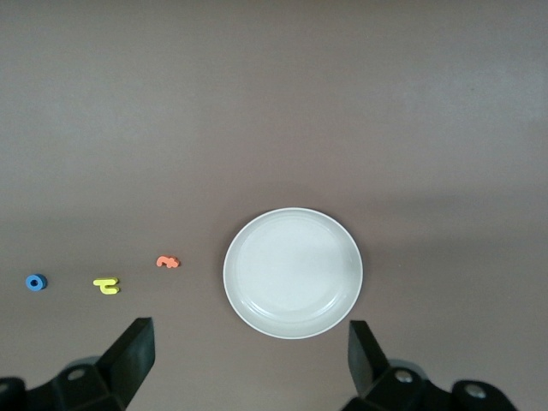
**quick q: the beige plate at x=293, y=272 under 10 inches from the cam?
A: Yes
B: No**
B

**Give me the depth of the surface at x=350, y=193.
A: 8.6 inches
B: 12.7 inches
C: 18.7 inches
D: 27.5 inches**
C

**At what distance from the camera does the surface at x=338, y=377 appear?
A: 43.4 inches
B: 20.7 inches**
B

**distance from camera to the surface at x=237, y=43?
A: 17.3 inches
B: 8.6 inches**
A

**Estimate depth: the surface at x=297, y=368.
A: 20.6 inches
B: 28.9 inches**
A

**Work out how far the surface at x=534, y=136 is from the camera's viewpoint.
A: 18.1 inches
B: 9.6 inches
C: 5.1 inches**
A

